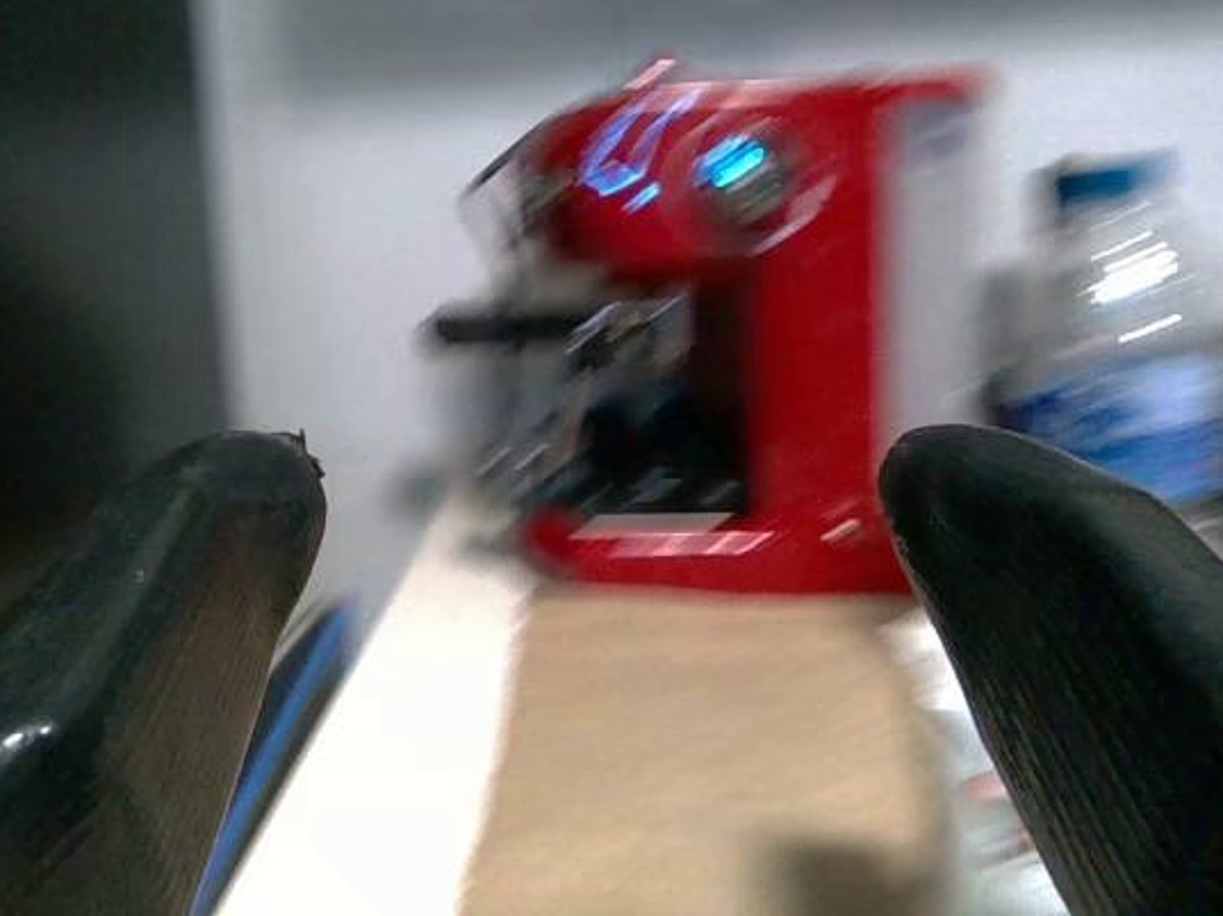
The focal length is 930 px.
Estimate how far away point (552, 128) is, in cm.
51.3
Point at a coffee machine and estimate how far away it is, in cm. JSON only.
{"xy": [791, 249], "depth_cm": 47.7}
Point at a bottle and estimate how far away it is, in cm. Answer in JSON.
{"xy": [1130, 381], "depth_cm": 31.0}
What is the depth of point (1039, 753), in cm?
7.5
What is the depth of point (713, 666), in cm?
41.9
